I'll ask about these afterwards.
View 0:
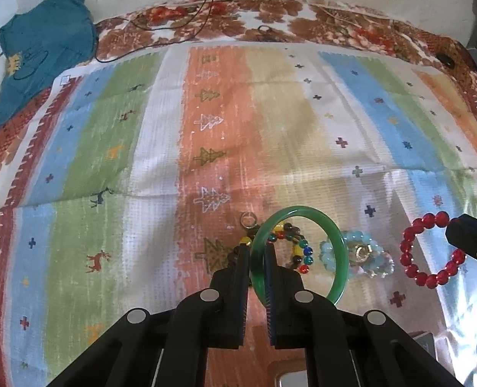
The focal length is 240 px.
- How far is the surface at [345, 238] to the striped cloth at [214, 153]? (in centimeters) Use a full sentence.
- From the surface at [345, 238] to the striped cloth at [214, 153] it is 19.5 cm.
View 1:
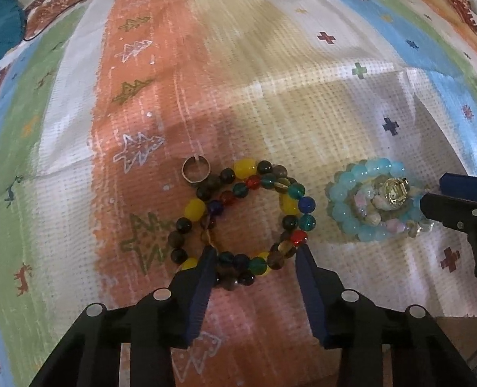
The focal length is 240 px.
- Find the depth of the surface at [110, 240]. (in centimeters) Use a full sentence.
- In camera coordinates, the surface at [110, 240] has a depth of 13.3 cm.
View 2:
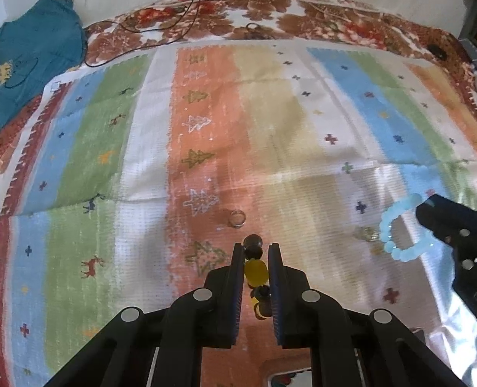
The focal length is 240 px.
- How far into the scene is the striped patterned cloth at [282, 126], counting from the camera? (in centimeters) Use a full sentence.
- The depth at the striped patterned cloth at [282, 126] is 32.9 cm.
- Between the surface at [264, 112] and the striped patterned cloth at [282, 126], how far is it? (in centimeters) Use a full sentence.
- A straight line from the striped patterned cloth at [282, 126] to the surface at [264, 112] would be 4.1 cm long.
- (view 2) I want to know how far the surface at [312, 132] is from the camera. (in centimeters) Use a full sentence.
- The surface at [312, 132] lies at roughly 32.1 cm from the camera.
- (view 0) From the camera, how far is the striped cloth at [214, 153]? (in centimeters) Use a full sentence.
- The striped cloth at [214, 153] has a depth from the camera of 30.5 cm.
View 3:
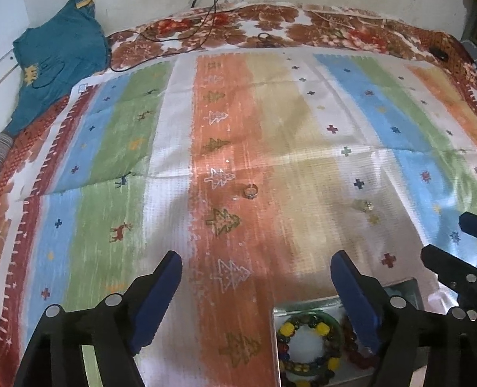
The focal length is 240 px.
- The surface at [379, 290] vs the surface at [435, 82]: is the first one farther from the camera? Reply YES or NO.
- NO.
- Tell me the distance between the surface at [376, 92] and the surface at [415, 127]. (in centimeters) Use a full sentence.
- A string stretched from the surface at [376, 92] to the surface at [415, 127] would measure 12.7 cm.
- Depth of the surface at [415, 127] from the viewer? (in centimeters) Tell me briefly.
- The depth of the surface at [415, 127] is 36.2 cm.
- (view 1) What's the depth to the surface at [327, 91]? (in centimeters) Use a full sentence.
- Seen from the camera, the surface at [327, 91] lies at a depth of 16.1 cm.
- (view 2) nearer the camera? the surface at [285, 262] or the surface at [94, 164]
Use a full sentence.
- Between the surface at [285, 262] and the surface at [94, 164], the one that comes first in depth is the surface at [285, 262].
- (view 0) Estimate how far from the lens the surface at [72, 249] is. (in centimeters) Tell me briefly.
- The depth at the surface at [72, 249] is 22.9 cm.
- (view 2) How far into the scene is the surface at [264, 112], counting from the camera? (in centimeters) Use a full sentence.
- The estimated depth of the surface at [264, 112] from the camera is 34.7 cm.
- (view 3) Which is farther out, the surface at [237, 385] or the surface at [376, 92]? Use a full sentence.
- Of the surface at [237, 385] and the surface at [376, 92], the one with the larger depth is the surface at [376, 92].
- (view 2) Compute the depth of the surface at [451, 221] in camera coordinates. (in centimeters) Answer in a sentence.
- The distance between the camera and the surface at [451, 221] comes out to 10.3 cm.
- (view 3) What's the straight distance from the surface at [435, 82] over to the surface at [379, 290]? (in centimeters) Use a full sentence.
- The real-world distance between the surface at [435, 82] and the surface at [379, 290] is approximately 81.3 cm.
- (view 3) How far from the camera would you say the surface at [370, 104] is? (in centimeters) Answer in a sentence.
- The distance between the camera and the surface at [370, 104] comes out to 40.2 cm.
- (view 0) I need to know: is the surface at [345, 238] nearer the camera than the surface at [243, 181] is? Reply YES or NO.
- YES.
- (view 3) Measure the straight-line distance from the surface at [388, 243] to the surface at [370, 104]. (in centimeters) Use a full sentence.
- As the crow flies, the surface at [388, 243] to the surface at [370, 104] is 30.7 cm.
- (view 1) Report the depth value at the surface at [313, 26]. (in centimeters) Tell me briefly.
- The surface at [313, 26] sits 19.1 cm from the camera.
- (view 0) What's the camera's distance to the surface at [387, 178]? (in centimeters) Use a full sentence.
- Relative to the camera, the surface at [387, 178] sits at a depth of 27.5 cm.
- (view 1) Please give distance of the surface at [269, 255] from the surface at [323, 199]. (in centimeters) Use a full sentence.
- The surface at [323, 199] lies at a distance from the surface at [269, 255] of about 4.9 cm.
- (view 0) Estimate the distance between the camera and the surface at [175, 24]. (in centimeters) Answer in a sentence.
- The distance between the camera and the surface at [175, 24] comes out to 55.3 cm.
